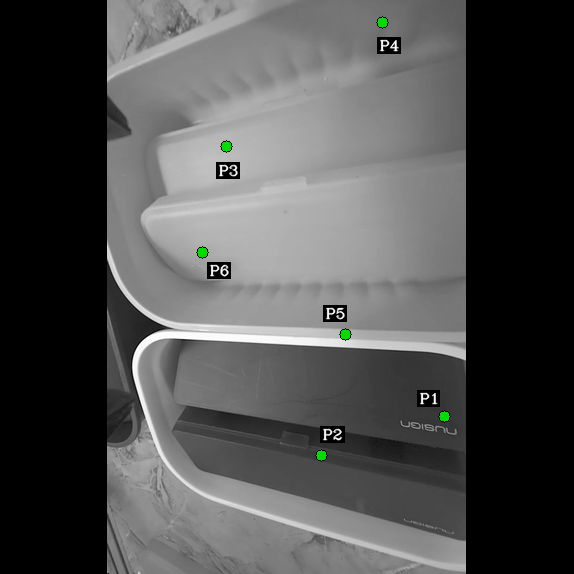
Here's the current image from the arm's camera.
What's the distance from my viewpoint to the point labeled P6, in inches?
7.5
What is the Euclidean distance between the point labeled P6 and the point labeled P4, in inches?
6.4
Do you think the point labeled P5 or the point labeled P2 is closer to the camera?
point labeled P5
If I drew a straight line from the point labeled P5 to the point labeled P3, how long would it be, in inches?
5.5
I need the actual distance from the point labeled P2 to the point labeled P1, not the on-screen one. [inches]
2.9
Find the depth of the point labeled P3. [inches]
6.5
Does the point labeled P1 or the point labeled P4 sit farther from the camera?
point labeled P1
